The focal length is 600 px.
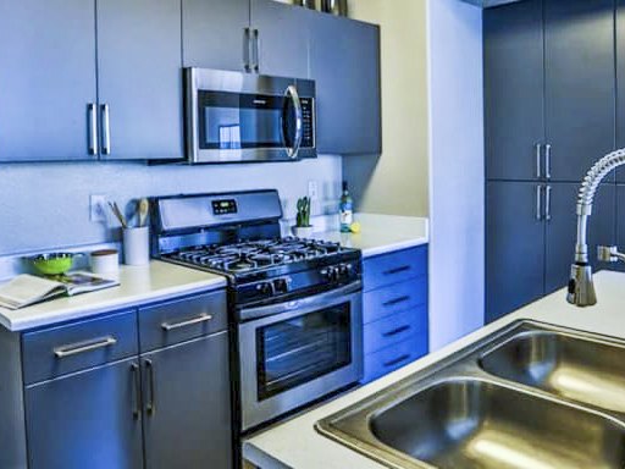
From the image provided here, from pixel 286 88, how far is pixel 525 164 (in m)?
1.55

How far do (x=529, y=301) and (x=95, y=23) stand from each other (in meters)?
2.82

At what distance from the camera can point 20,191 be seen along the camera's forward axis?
235 cm

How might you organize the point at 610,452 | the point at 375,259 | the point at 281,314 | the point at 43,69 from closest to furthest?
the point at 610,452 < the point at 43,69 < the point at 281,314 < the point at 375,259

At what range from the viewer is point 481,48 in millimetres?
3690

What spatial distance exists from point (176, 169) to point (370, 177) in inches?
49.5

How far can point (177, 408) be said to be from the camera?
2170mm

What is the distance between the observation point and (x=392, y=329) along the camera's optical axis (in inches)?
125

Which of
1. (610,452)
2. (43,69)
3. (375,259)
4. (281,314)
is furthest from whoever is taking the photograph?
(375,259)

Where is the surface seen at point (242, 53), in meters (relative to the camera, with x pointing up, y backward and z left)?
(0.84, -2.79, 0.33)

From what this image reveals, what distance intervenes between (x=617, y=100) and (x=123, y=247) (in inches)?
102

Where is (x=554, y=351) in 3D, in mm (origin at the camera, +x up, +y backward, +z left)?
(-313, -1635, -650)

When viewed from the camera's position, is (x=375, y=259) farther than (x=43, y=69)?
Yes

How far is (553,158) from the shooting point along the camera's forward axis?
3.46 metres

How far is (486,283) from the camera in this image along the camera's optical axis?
3862 mm

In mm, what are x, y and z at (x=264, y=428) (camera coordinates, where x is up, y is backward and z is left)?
(-804, -2504, 201)

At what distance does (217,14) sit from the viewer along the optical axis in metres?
2.66

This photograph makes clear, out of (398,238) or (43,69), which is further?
(398,238)

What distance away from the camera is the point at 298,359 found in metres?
2.62

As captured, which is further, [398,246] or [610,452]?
[398,246]

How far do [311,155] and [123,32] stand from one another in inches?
44.0

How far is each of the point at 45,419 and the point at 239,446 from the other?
2.65 ft

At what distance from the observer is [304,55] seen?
309 centimetres
